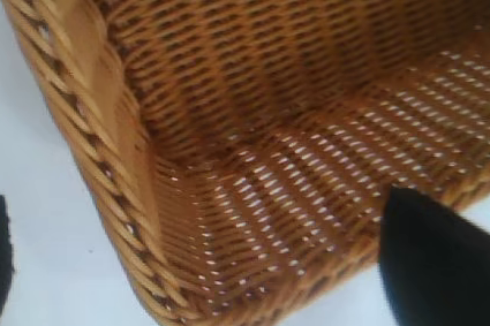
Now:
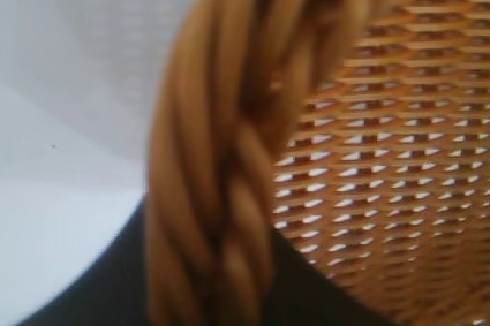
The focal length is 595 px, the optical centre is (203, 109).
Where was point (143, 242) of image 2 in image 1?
on the gripper
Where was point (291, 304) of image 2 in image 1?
on the gripper
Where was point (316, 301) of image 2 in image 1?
on the gripper
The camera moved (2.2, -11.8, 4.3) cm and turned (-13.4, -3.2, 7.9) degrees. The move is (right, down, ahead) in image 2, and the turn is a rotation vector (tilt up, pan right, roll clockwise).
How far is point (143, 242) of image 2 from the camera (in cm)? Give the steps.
In image 1: it moves with the camera, so can't triangulate
Depth by eye ≈ 9.5 cm
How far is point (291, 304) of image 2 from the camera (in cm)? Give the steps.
In image 1: it moves with the camera, so can't triangulate
Depth by eye ≈ 7.6 cm
